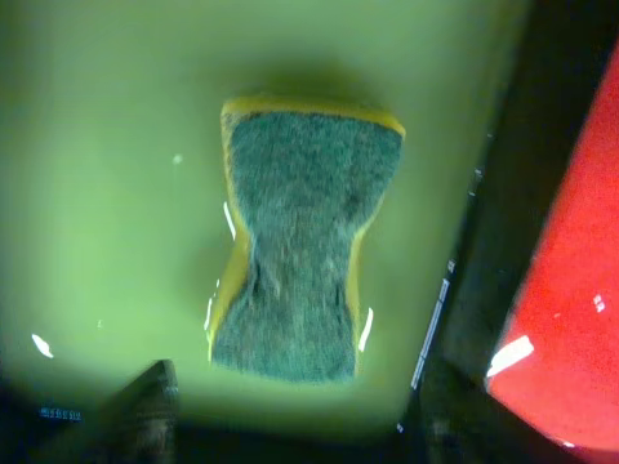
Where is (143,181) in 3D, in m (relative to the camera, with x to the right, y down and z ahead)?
(-0.058, -0.018, 0.146)

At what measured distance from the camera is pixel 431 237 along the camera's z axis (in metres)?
0.158

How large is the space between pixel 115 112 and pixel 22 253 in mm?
66

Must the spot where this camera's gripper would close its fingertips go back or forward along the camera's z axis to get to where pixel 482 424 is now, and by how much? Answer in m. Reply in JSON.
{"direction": "back", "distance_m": 0.024}

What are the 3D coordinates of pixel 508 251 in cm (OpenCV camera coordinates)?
(6.4, 0.6, 13.5)

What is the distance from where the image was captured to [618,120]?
0.484 ft

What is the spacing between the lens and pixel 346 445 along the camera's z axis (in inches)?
7.46

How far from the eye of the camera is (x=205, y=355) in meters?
0.172

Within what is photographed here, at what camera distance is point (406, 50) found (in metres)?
0.135

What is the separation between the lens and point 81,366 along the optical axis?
0.171m

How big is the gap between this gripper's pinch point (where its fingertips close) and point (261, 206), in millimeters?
56

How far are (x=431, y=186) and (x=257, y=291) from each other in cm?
7.2

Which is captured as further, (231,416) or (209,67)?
(231,416)

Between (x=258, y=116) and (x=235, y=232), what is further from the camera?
(x=235, y=232)

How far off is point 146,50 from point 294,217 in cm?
7.1

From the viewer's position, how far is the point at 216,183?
0.148m

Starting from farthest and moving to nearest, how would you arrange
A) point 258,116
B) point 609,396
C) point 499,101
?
1. point 609,396
2. point 499,101
3. point 258,116

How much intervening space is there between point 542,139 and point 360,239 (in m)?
0.065

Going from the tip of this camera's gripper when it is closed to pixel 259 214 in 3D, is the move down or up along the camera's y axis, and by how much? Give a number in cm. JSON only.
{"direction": "up", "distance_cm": 3.9}

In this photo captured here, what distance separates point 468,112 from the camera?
0.143 m

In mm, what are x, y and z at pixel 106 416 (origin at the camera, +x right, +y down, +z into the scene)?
(-34, 31, 68)

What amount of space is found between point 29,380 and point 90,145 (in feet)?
0.348

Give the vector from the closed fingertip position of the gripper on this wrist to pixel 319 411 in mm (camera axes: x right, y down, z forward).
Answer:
(7, 45, 89)

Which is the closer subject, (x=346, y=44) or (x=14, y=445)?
(x=346, y=44)

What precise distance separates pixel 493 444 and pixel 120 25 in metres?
0.147

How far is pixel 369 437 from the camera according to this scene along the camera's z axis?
19.0cm

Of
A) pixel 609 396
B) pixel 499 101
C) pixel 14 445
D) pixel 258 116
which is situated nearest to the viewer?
pixel 258 116
